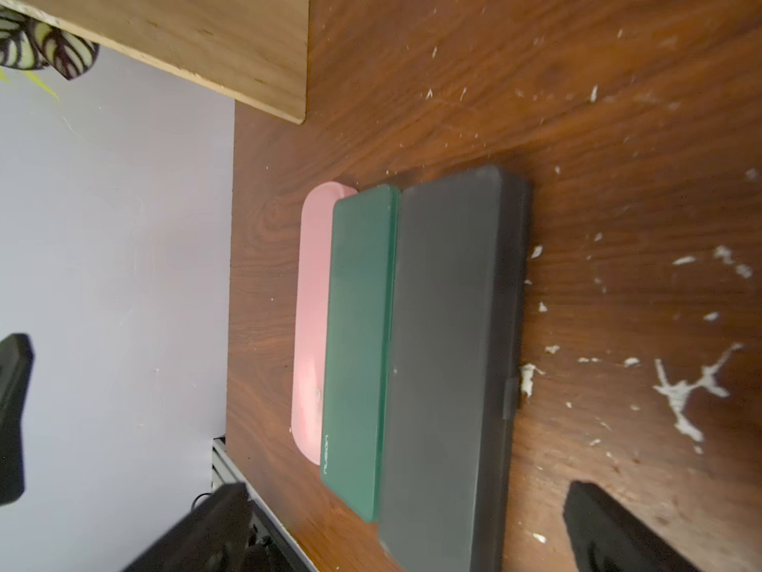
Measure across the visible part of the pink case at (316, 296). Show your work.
True size ≈ 22.1 cm
Edges: (296, 444), (332, 182)
Apparent size = √((332 - 296)² + (444 - 182)²) = 264 px
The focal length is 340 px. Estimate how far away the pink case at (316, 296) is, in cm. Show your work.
Distance from the camera = focal length · true size / apparent size = 340 · 22.1 / 264 = 28.5 cm
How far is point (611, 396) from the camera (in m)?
0.137
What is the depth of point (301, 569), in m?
0.336
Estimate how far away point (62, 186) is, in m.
0.470
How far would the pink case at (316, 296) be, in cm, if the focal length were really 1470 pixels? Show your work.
Distance from the camera = focal length · true size / apparent size = 1470 · 22.1 / 264 = 123.1 cm
